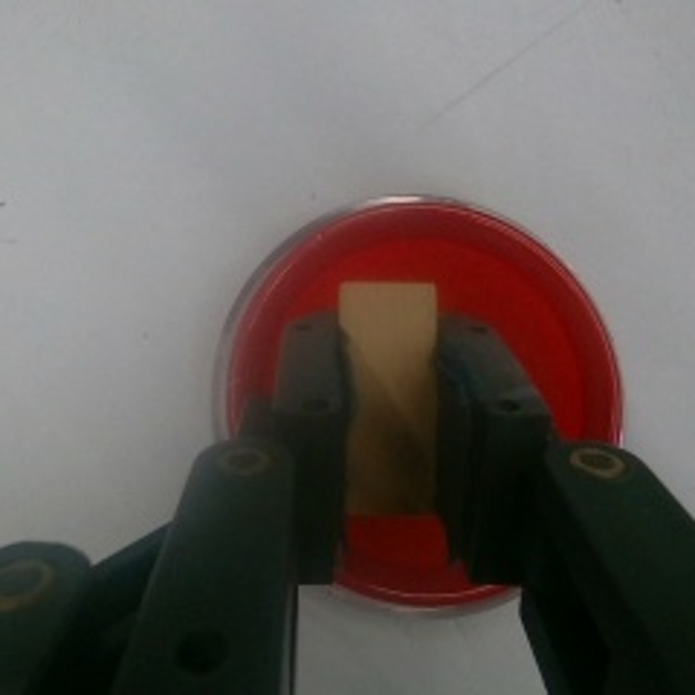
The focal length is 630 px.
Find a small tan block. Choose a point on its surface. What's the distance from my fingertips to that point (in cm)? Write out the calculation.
Where the fingertips would meet: pixel (381, 395), depth ≈ 11.2 cm
Small tan block: pixel (386, 386), depth ≈ 9.7 cm
Ahead = object depth - fingertip depth = 9.7 - 11.2 = -1.5 cm
Right of the fingertips ≈ 0.0 cm
Down from the fingertips ≈ -0.2 cm
Distance = sqrt(ahead^2 + right^2 + down^2) = sqrt((-1.5)^2 + 0.0^2 + (-0.2)^2) = 1.5 cm
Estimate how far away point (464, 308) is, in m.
0.13
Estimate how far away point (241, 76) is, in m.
0.14
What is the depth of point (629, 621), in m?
0.05
